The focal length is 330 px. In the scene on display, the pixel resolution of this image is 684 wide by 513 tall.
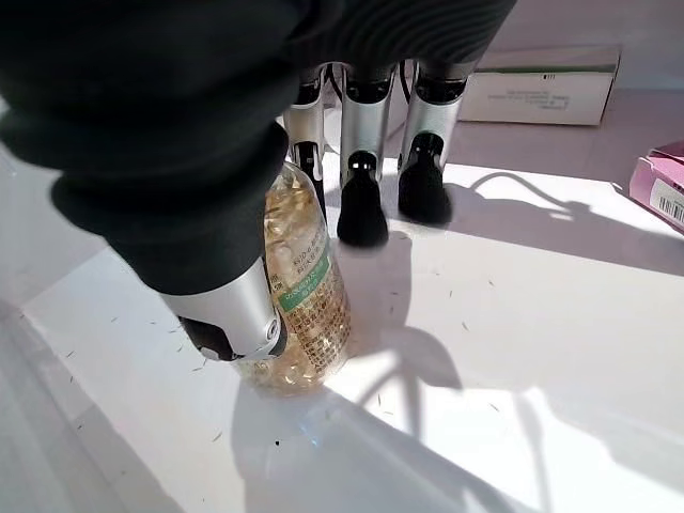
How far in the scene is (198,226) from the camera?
0.146 ft

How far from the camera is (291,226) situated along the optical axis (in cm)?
8.9

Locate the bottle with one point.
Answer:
(309,311)

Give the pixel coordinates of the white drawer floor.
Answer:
[514,320]
